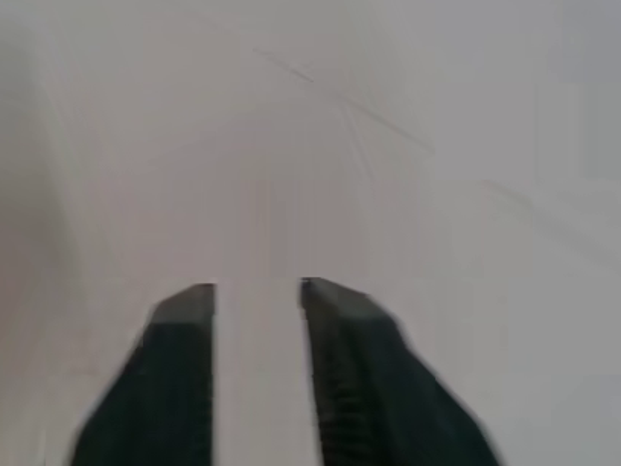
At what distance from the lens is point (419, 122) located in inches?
12.63

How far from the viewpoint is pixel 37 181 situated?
22.1 centimetres

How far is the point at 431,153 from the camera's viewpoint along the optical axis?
31.1 cm

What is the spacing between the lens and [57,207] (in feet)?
0.712

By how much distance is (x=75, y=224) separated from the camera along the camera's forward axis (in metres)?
0.216

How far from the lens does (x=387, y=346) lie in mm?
74

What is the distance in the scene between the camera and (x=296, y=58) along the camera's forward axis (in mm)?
315

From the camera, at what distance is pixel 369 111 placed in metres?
0.312

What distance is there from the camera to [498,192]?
31.2 centimetres
